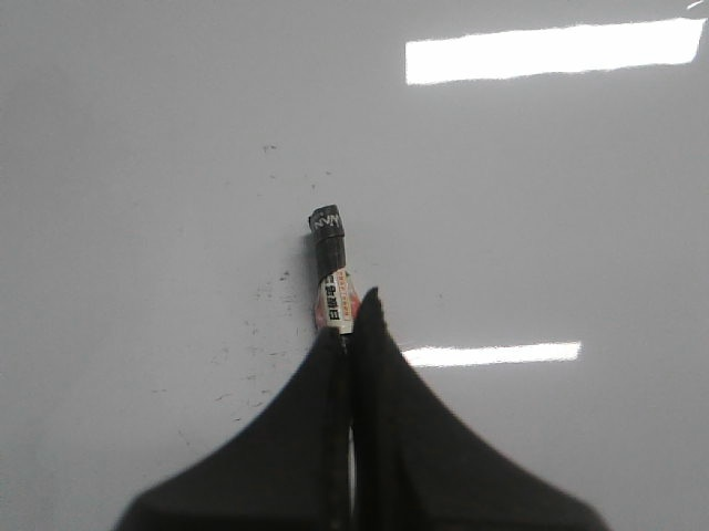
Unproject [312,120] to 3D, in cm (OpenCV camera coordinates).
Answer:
(-3.0, -8.6, 38.4)

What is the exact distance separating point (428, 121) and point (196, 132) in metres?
0.163

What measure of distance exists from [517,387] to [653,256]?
0.409 feet

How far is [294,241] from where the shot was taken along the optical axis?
36.1 cm

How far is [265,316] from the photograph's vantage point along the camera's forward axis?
348mm

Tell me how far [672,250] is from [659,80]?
0.405 feet

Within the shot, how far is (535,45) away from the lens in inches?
15.52

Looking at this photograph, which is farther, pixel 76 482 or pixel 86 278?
pixel 86 278

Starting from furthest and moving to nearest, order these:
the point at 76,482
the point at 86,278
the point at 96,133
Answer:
1. the point at 96,133
2. the point at 86,278
3. the point at 76,482

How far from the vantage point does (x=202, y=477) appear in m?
0.064

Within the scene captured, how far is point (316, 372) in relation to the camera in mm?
100

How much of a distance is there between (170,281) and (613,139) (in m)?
0.313

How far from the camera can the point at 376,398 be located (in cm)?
9.0

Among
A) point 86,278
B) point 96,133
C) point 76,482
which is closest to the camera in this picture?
point 76,482

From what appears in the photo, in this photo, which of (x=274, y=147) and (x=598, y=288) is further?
(x=274, y=147)

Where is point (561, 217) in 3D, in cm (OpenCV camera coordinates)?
(13.7, -1.6, 36.3)

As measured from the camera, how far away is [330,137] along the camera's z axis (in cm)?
38.0

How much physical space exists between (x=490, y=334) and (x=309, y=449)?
0.289m

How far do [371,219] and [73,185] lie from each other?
0.205m

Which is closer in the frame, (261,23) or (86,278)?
(86,278)

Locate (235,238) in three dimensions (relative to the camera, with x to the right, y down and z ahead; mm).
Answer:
(-80, -2, 362)

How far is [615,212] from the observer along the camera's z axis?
36.3 cm

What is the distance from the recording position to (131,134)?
383 mm
